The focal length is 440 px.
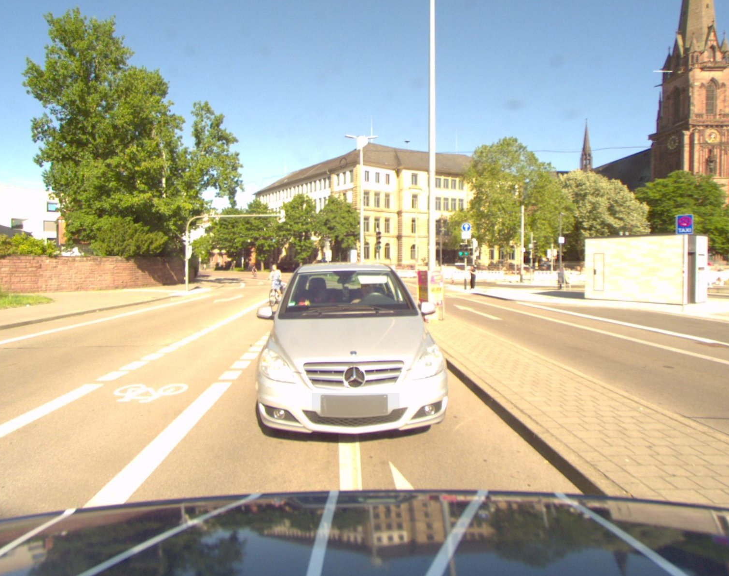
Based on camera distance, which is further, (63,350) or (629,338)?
(629,338)

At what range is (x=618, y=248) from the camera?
19740 mm

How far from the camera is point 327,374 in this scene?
367 cm

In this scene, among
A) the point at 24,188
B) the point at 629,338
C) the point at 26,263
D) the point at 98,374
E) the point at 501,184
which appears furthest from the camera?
the point at 24,188

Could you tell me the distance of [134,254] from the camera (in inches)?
1179

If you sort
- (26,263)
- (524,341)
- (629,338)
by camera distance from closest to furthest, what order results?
(524,341) → (629,338) → (26,263)

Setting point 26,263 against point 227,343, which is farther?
point 26,263

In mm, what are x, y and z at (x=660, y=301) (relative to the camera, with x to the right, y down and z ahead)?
(11839, 519, 18647)

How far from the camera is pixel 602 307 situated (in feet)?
58.4

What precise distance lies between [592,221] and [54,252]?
66.5 metres

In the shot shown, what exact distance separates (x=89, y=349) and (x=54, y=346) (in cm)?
125

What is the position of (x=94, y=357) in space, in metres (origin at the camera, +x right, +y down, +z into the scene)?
(-5.40, 1.38, 8.44)

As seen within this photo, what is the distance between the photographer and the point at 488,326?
1197 centimetres

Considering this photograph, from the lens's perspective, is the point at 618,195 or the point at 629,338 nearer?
the point at 629,338

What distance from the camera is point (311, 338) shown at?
4.16 meters

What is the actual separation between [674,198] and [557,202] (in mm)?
33855

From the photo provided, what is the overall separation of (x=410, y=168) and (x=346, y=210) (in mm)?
19049

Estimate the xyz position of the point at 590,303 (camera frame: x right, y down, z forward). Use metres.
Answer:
(9.40, 0.62, 19.24)

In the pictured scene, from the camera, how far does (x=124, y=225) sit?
97.9 ft

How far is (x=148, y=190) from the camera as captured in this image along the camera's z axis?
103 feet

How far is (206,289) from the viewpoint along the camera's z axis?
105ft

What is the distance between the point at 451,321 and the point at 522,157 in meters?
61.5

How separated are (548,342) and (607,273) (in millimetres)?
12434
